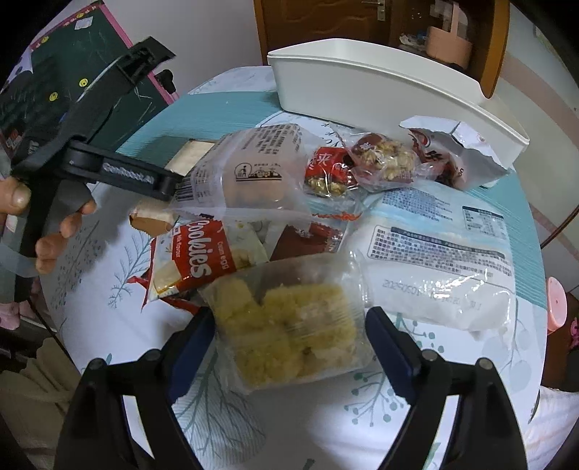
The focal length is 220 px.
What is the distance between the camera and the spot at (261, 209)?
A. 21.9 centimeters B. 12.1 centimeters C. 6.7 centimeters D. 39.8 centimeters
B
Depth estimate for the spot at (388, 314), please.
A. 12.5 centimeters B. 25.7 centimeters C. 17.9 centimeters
A
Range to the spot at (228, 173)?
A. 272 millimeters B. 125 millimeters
B
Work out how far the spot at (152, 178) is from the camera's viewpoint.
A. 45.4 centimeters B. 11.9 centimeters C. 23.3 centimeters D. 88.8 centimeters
B
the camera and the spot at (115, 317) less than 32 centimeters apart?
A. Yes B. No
A
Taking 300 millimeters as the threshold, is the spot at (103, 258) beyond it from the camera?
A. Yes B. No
B
